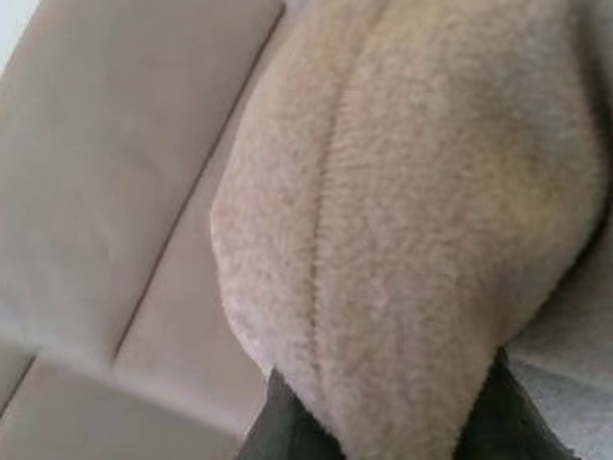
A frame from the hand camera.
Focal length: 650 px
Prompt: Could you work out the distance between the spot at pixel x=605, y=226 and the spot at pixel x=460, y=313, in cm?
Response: 2cm.

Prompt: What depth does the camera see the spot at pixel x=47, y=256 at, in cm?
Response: 59cm.

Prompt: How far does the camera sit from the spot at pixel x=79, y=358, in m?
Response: 0.59m.

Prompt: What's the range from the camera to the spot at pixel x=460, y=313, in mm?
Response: 61mm.

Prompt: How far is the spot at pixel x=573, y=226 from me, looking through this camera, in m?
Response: 0.07m.

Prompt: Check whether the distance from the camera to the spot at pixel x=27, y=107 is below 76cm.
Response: Yep.

